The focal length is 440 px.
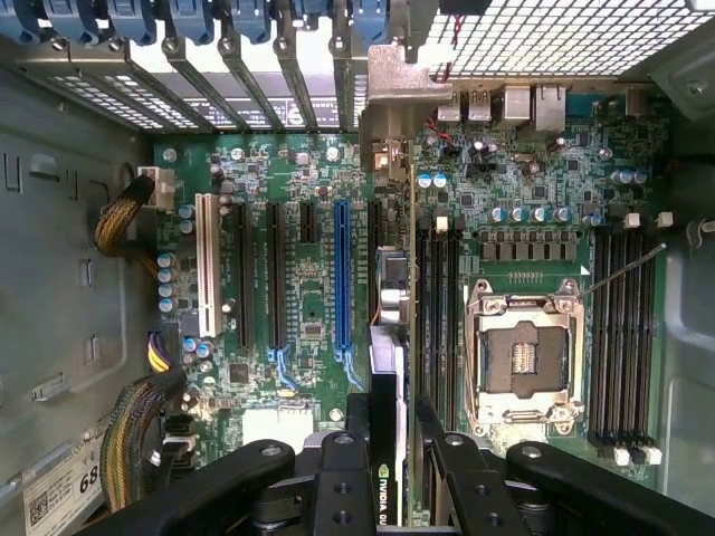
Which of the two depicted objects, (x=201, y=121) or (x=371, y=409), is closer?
(x=371, y=409)

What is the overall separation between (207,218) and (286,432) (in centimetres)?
14.2

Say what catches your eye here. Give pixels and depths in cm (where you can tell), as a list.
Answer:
- empty CPU socket (526, 356): 27.9 cm
- gpu (384, 336)
- motherboard (278, 168): 26.9 cm

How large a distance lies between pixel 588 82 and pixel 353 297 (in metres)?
0.179

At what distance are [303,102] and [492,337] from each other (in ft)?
0.583

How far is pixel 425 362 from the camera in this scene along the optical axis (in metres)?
0.279

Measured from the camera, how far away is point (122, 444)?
0.199 metres

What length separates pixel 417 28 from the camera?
17.5 cm

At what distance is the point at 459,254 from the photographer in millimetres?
275

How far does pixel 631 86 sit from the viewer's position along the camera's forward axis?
0.243 metres

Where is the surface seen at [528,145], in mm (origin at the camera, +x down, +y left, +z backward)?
(-78, -105, -270)

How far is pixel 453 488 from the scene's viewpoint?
0.089 metres

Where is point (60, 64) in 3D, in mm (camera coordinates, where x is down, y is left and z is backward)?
(-77, 109, -160)

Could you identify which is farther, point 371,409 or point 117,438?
point 117,438

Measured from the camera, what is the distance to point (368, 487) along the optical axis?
3.45 inches

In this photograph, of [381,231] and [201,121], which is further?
[381,231]

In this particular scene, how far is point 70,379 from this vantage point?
0.660 feet

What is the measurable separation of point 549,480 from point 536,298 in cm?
19.2
